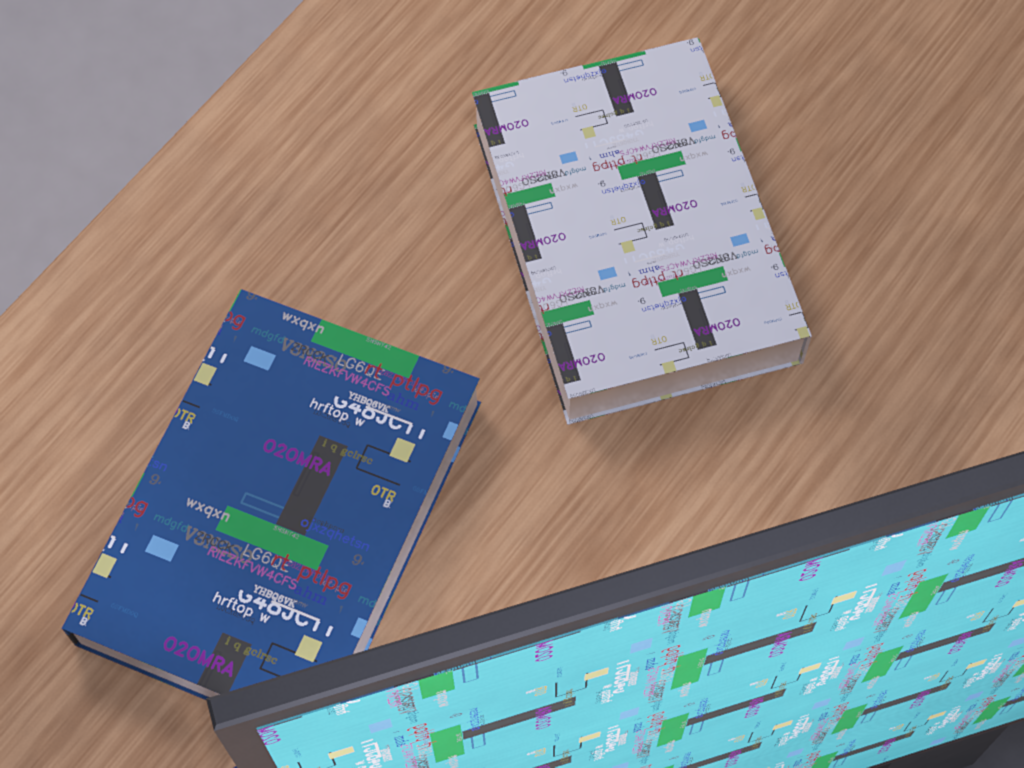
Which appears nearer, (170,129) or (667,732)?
(667,732)

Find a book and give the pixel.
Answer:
(637,231)

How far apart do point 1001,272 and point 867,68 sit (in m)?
0.14

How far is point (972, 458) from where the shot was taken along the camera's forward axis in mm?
977

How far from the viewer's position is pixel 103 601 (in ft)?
3.01

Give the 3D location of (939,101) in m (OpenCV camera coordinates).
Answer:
(0.238, -0.157, 1.064)

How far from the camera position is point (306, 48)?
1.08m

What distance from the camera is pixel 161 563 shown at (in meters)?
0.93

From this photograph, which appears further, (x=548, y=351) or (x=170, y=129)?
(x=170, y=129)

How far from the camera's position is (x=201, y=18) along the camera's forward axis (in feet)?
6.34

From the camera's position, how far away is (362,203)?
1042 millimetres

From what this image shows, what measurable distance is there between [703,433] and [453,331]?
142mm

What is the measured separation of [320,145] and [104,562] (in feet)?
0.89

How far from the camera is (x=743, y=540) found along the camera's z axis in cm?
45.6

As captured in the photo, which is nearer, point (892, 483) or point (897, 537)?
point (897, 537)

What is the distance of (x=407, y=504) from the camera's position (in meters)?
0.94

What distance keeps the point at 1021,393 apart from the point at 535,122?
0.959ft

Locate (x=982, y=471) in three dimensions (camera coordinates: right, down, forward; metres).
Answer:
(0.114, 0.021, 0.463)
